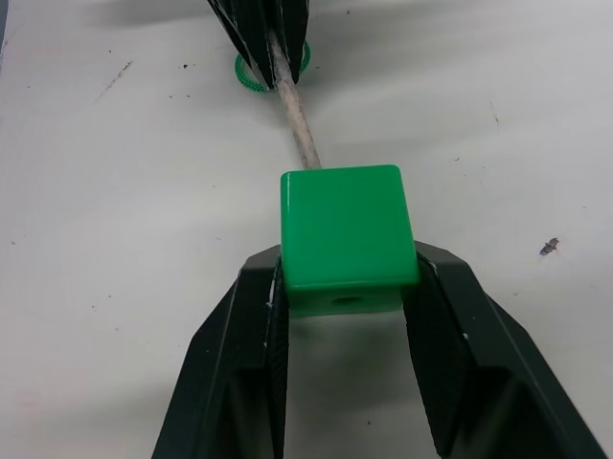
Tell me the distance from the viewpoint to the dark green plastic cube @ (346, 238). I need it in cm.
7.9
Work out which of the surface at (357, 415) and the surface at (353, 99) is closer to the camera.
surface at (357, 415)
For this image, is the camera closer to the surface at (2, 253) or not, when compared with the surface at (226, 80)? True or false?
True
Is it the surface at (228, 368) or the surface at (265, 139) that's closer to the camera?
surface at (228, 368)
